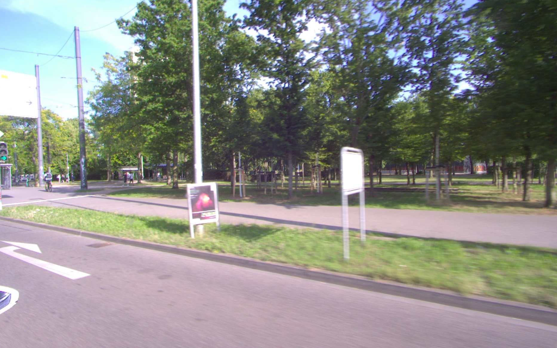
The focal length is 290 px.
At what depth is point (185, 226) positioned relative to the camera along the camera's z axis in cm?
771

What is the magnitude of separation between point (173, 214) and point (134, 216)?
48.0 inches

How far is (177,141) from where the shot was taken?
17565 mm

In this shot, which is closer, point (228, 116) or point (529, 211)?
point (529, 211)

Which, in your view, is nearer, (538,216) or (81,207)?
(538,216)

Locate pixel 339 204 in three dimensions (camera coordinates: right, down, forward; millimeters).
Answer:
(2296, 1095, 11020)

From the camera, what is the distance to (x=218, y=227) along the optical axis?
6854 mm

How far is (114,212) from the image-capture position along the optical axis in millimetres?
10582

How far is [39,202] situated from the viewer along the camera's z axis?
16.1 metres

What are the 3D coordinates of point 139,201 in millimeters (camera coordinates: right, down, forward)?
(-6885, 1282, 14436)

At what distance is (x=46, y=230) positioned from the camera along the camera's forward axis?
8.64m

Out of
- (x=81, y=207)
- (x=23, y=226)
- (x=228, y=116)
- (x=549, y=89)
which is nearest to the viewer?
(x=549, y=89)

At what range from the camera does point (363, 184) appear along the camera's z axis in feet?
17.6

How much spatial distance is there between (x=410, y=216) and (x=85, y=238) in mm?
8608

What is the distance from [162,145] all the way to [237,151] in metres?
4.64

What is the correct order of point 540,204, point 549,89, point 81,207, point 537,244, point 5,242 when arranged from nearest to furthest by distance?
point 537,244
point 5,242
point 549,89
point 540,204
point 81,207

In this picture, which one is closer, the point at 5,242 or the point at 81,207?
the point at 5,242

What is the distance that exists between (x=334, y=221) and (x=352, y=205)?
3238 mm

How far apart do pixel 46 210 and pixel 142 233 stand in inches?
300

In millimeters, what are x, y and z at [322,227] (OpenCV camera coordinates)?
(1063, 1239, 7034)

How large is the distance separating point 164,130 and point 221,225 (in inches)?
369

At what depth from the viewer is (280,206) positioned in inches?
424

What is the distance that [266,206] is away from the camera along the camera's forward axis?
1105 cm
